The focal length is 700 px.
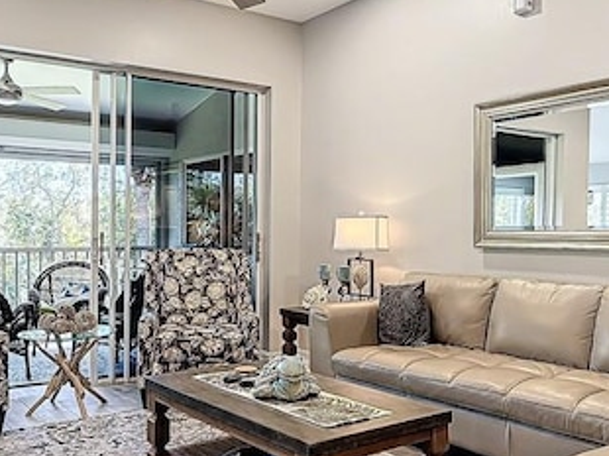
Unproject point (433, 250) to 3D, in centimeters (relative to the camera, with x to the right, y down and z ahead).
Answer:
(88, 15, 482)

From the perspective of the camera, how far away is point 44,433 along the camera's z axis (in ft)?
12.7

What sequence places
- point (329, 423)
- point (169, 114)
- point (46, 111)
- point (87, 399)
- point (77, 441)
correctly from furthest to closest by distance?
point (46, 111), point (169, 114), point (87, 399), point (77, 441), point (329, 423)

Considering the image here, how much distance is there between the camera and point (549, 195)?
416 centimetres

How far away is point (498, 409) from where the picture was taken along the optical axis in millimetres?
3145

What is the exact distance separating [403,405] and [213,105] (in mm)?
3678

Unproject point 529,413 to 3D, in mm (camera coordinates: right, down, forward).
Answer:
(959, 793, 3011)

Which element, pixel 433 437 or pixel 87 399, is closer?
pixel 433 437

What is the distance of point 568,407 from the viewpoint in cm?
288

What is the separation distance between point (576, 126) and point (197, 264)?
2643mm

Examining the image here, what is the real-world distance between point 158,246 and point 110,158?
78cm

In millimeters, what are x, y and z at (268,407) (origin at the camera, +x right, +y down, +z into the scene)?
(-145, 707, 2747)

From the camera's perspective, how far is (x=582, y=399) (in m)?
2.90

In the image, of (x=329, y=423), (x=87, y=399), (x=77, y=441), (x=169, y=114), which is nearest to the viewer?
(x=329, y=423)

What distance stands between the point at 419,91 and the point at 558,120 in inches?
43.9

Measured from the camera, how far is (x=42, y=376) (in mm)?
5493

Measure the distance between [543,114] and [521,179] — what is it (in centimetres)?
40

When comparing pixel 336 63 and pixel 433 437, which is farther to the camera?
pixel 336 63

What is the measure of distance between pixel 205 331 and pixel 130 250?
1067mm

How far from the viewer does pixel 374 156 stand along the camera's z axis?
5.29 metres

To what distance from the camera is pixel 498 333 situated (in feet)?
12.9

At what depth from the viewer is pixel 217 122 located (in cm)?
583

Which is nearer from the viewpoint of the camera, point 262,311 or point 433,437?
point 433,437
